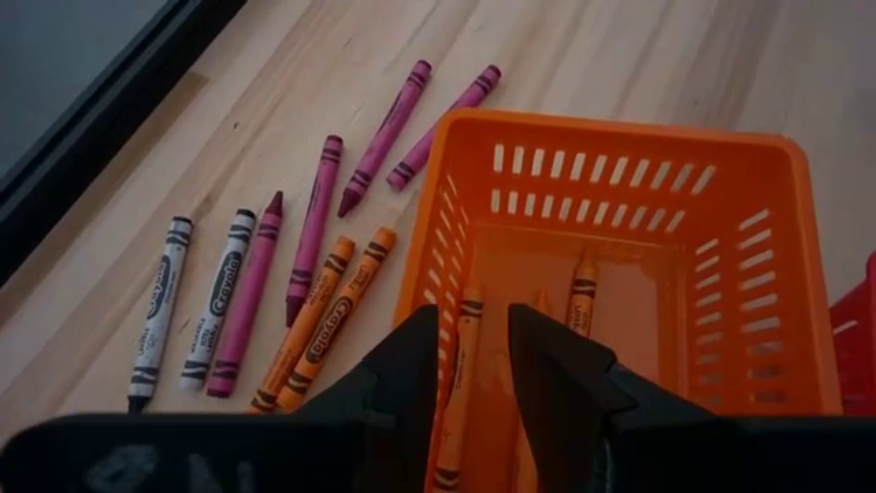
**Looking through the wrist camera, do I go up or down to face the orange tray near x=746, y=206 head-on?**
up

